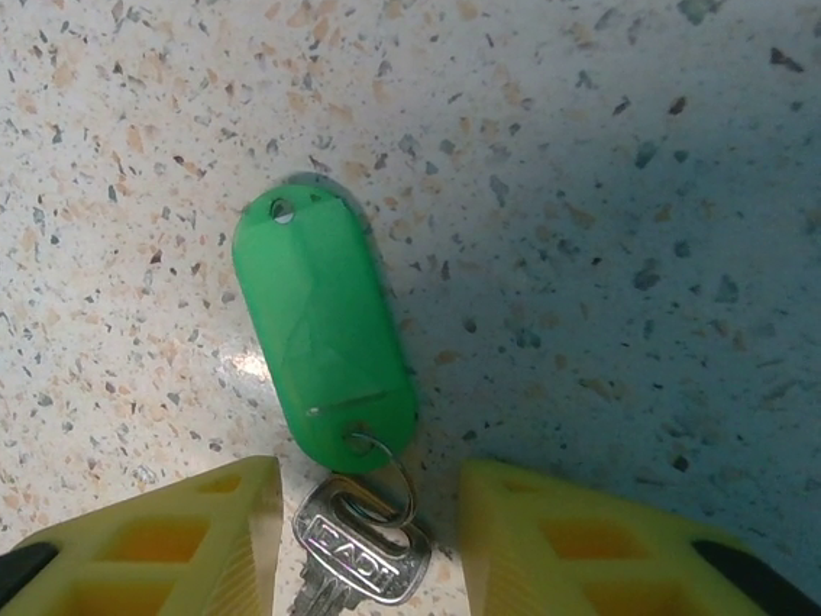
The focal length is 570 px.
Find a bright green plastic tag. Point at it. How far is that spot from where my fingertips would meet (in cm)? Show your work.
Where the fingertips would meet: pixel (368, 484), depth ≈ 9.3 cm
Bright green plastic tag: pixel (301, 254), depth ≈ 9.1 cm
Ahead = object depth − fingertip depth = 9.1 − 9.3 = -0.2 cm
Right of the fingertips ≈ -1.1 cm
Down from the fingertips ≈ -3.8 cm
Total distance = √(ahead² + right² + down²) = √((-0.2)² + (-1.1)² + (-3.8)²) = 4.0 cm
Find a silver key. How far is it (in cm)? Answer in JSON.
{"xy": [352, 565], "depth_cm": 10.2}
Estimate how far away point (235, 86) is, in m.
0.094
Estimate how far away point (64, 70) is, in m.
0.107
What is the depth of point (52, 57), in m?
0.107
